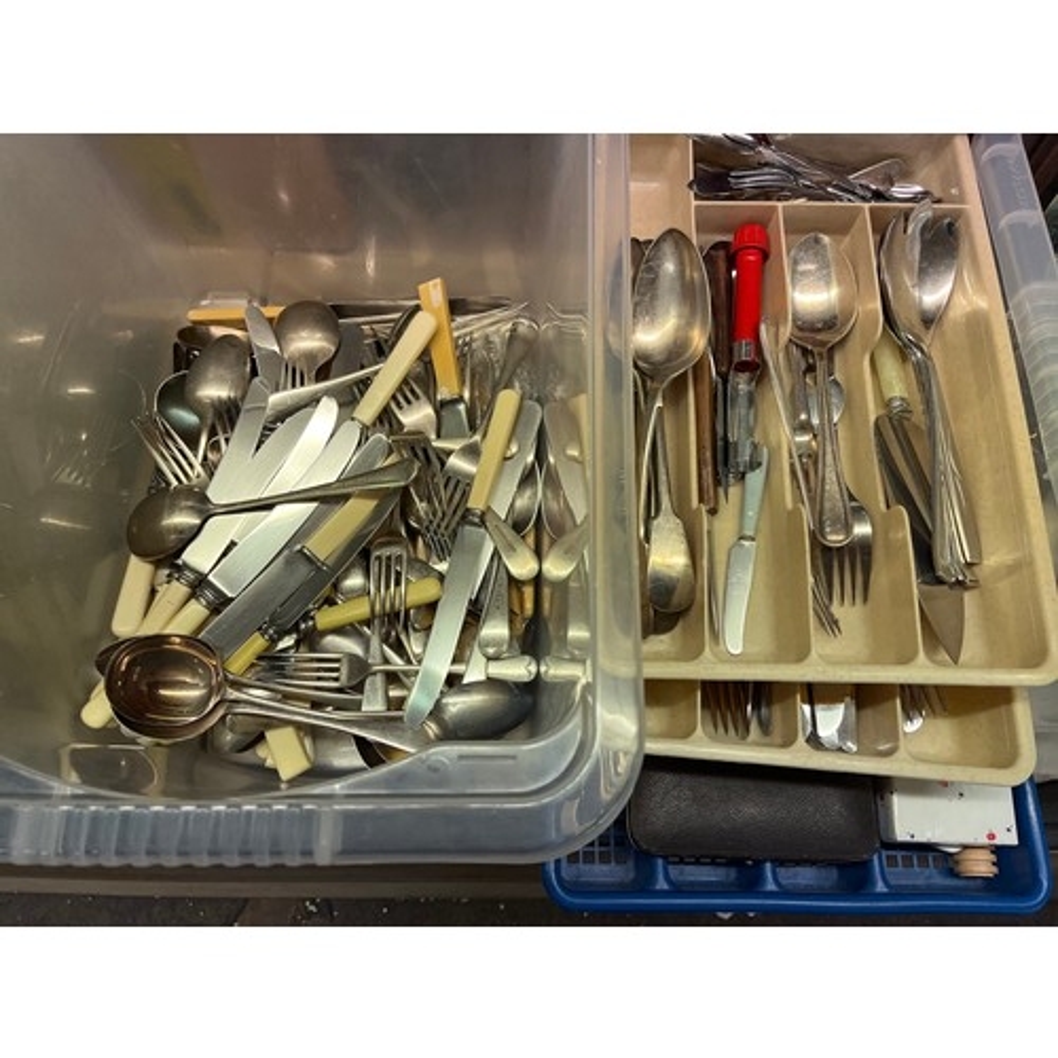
(1) Jaw opening for the fork seen at (360, 667)? Give it in cm.
Solution: 2.1 cm
(2) Please check if the dinner fork seen at (384, 608)'s width goes beyond 5 cm.
A: No
B: Yes
Solution: A
(3) For a 5 cm opening, is the knife seen at (464, 559) narrow enough?
A: Yes
B: No
Solution: A
(4) Tell me how far into the scene the blue plastic crate seen at (807, 883) sits, measured from the camera.
A: 37.3 cm
B: 85.8 cm
C: 56.6 cm
Solution: B
(5) how long is the fork seen at (360, 667)
A: 18.2 cm
B: 8.4 cm
C: 1.8 cm
D: 3.8 cm
Solution: A
